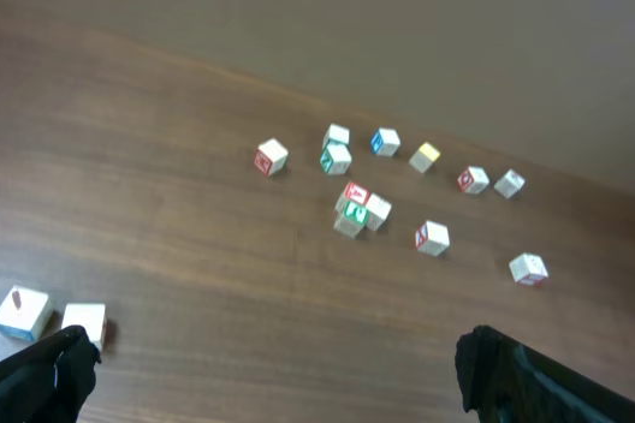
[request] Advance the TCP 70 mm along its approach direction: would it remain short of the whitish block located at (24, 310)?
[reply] yes
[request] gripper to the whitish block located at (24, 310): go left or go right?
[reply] left
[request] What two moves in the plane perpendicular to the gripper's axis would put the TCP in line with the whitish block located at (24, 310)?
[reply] left by 207 mm; down by 138 mm
